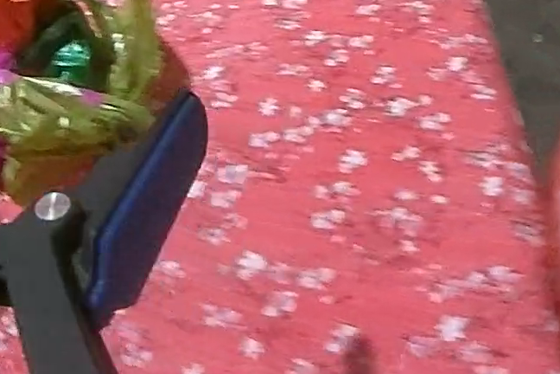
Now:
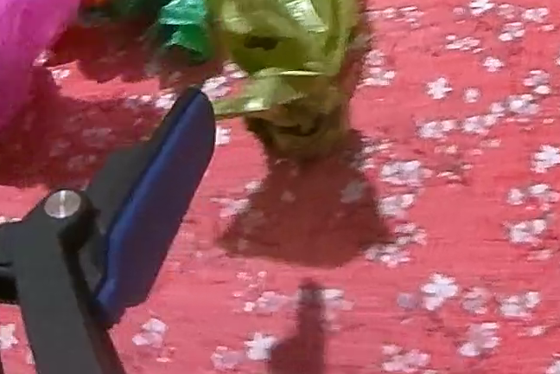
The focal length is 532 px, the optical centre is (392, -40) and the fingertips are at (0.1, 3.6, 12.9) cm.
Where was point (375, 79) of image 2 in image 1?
[220, 102]
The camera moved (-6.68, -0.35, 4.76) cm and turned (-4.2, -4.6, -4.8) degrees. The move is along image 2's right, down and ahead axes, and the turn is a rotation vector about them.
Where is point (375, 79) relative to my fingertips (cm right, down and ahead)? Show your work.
In image 1: (220, 102)
Lens distortion: too large to triangulate
Estimated depth ≈ 22.6 cm
Right of the camera = (x − centre x) × depth ÷ focal length = (375 − 392) × 22.6 ÷ 532 = -0.7 cm
Down from the camera = (y − centre y) × depth ÷ focal length = (79 − (-40)) × 22.6 ÷ 532 = 5.1 cm
From the fingertips = (right, down, depth) − fingertips = (-0.7, 5.1, 22.6) − (0.1, 3.6, 12.9) = (-0.8, 1.5, 9.7) cm
Between the fingers? no
